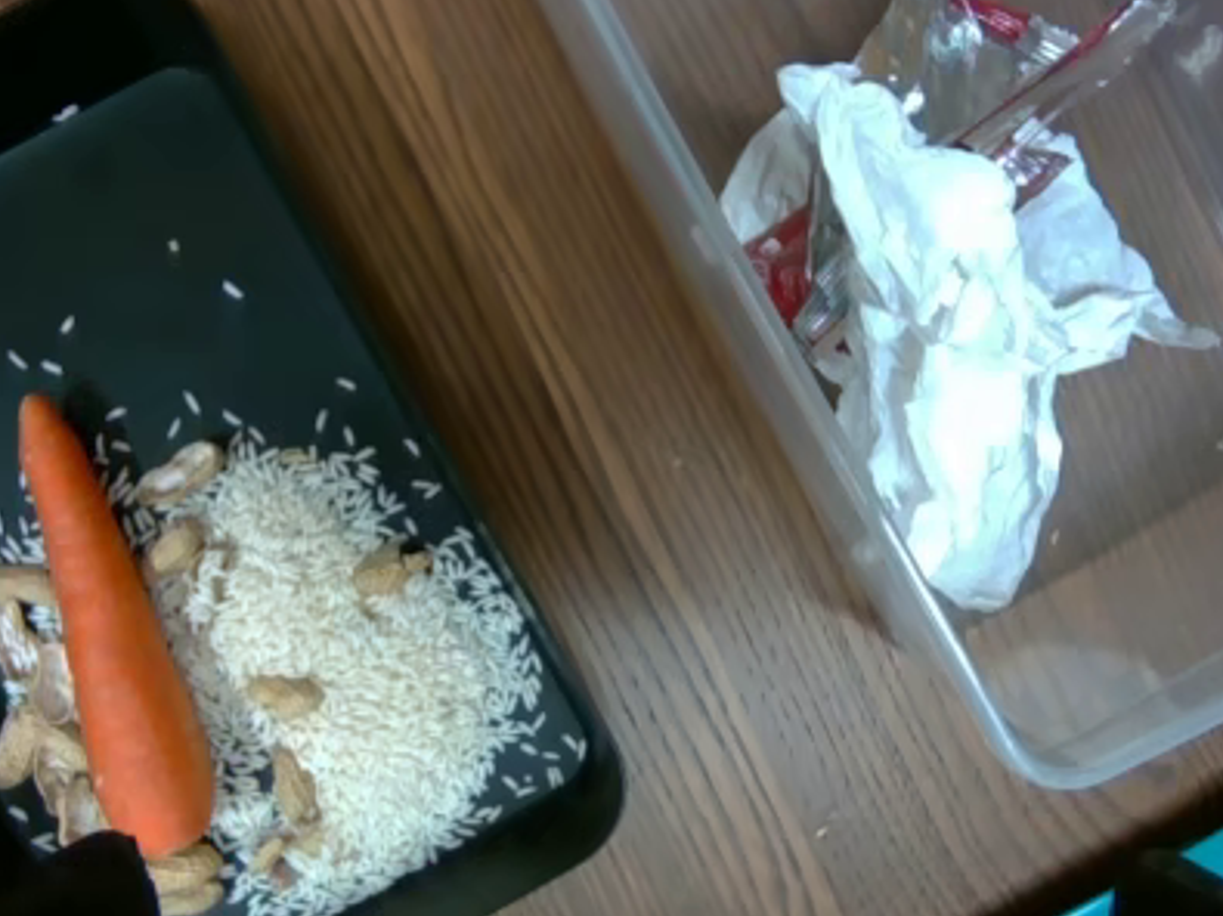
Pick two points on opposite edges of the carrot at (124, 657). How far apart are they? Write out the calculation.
Physical size ≈ 12.6 cm
Edge pixels: (66, 425), (173, 851)
Size in the image = √((173 − 66)² + (851 − 425)²) = 439 px
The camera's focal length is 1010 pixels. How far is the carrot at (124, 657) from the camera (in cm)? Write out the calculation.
Depth = focal length × physical size ÷ size in the image = 1010 × 12.6 ÷ 439 = 29.0 cm
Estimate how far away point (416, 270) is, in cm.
30.4
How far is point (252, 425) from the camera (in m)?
0.301
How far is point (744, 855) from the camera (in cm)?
32.4
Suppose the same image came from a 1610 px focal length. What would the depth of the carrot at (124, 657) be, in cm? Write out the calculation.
Depth = focal length × physical size ÷ size in the image = 1610 × 12.6 ÷ 439 = 46.2 cm
